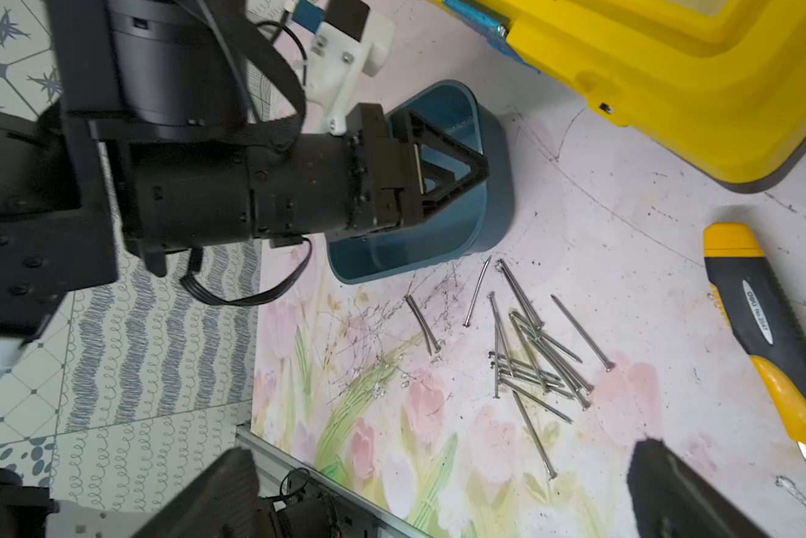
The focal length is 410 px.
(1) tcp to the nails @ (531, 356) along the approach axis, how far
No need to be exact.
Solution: about 23 cm
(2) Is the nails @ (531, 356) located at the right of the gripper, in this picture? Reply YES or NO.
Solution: YES
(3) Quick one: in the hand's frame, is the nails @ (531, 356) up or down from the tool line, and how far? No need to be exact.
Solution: 18 cm down
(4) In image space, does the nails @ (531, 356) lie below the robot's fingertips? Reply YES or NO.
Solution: NO
